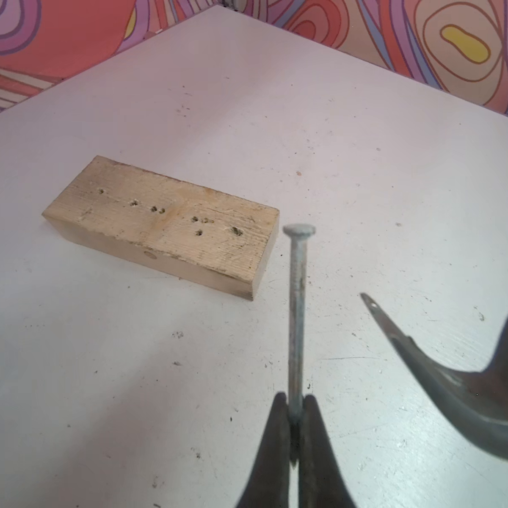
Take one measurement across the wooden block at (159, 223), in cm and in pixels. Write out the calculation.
True span ~ 8.6 cm
Edges: (147, 266), (174, 178)
Span in pixels = sqrt((174 - 147)**2 + (266 - 178)**2) = 92 px
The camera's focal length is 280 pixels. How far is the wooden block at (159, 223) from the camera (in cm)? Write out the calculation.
Distance from the camera = focal length * true span / span in pixels = 280 * 8.6 / 92 = 26.2 cm
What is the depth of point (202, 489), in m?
0.196
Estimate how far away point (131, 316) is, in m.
0.253
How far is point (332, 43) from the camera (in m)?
0.614
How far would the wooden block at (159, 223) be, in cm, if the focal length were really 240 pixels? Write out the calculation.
Distance from the camera = focal length * true span / span in pixels = 240 * 8.6 / 92 = 22.4 cm
